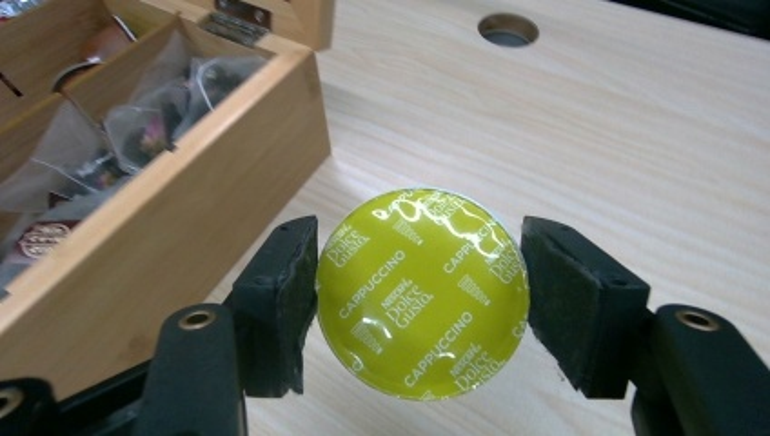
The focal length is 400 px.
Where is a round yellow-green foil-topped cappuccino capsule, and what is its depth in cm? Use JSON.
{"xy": [420, 278], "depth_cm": 8.2}
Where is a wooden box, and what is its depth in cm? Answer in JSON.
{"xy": [148, 255], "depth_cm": 15.3}
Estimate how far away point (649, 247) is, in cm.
21.1
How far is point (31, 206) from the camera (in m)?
0.17
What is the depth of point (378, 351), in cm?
7.9
